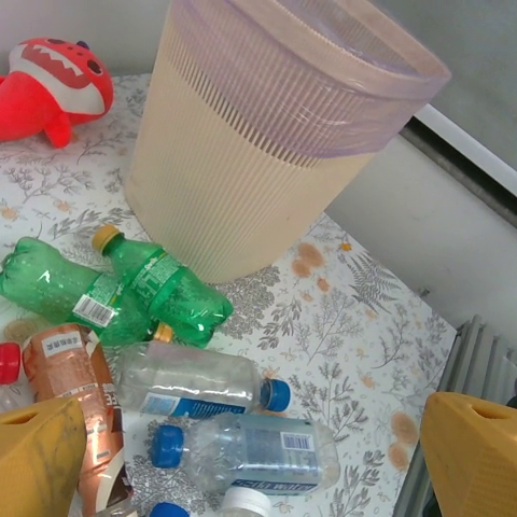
**Would you say the green bottle at 56,288 is left or right of the gripper?**
left

**Compute the distance along the gripper's forward axis from the finger tips to the green bottle at 56,288. [centimeters] Digits only.**
24.0

